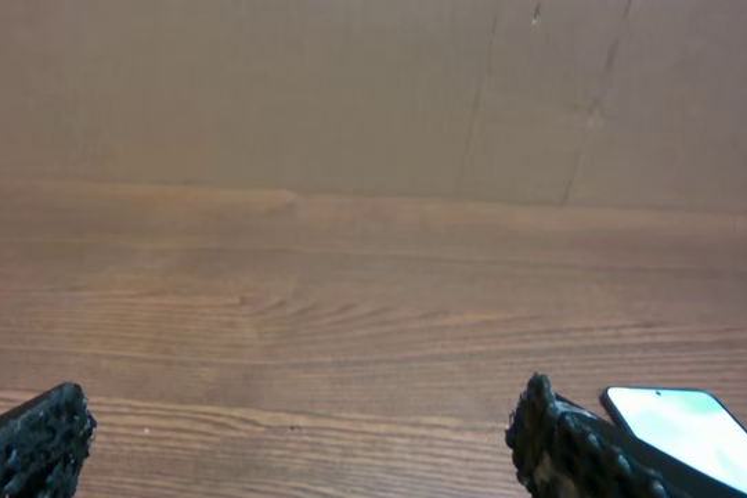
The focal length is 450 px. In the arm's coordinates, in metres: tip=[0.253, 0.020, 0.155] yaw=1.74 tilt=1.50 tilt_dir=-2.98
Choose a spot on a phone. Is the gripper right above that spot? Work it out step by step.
Phone: at (678, 419)
Where the gripper would land: below the image
Gap right in the image: about 0.252 m
Gap up in the image: about 0.132 m
Image right, in the arm's axes = (cos(yaw), sin(yaw)) = (cos(1.74), sin(1.74)) = (-0.168, 0.986)
Image up, in the arm's axes = (-sin(yaw), cos(yaw)) = (-0.986, -0.168)
Move = gap right * image right + gap up * image up = 0.252 * (-0.168, 0.986) + 0.132 * (-0.986, -0.168) = (-0.172, 0.226) m
Target = tip + move = (0.253, 0.020) + (-0.172, 0.226) = (0.081, 0.246) m
Distance to move = sqrt((-0.172)^2 + 0.226^2) = 0.284 m
Lined up (within 0.02 m)? 0.284 >= 0.02, so no
